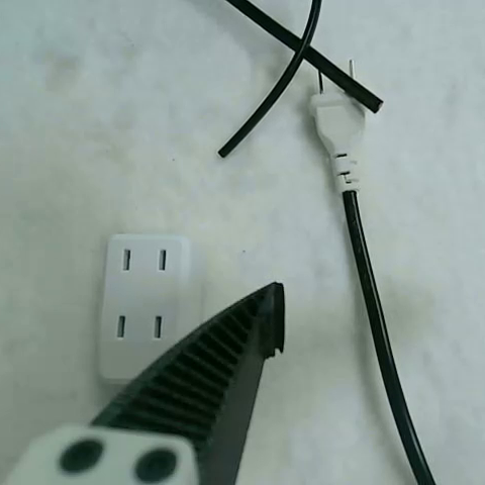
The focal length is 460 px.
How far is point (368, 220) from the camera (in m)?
0.174
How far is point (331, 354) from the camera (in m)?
0.163
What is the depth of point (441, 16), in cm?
19.4
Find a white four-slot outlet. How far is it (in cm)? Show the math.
Location: (143, 305)
Endpoints: (99, 309), (201, 309)
Size in the image = 201 - 99 = 102 px
True size ≈ 3.3 cm
Depth = focal length * true size / size in the image = 460 * 3.3 / 102 = 14.9 cm
